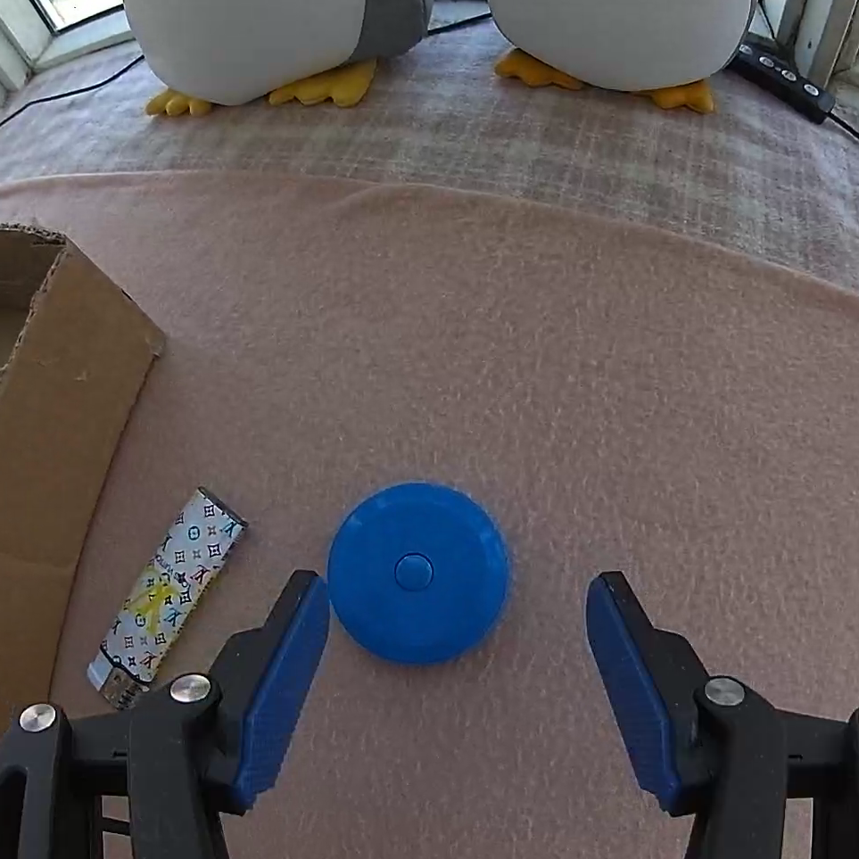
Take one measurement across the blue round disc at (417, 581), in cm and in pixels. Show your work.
Actual size ≈ 4.9 cm
Edge pixels: (417, 483), (417, 664)
Size in the image = 664 - 483 = 181 px
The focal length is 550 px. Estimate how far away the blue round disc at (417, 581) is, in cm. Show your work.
Depth = focal length * actual size / size in the image = 550 * 4.9 / 181 = 14.9 cm
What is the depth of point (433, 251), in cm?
19.0
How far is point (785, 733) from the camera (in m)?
0.062
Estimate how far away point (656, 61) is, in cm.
18.6
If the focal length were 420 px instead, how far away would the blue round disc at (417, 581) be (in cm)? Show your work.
Depth = focal length * actual size / size in the image = 420 * 4.9 / 181 = 11.4 cm
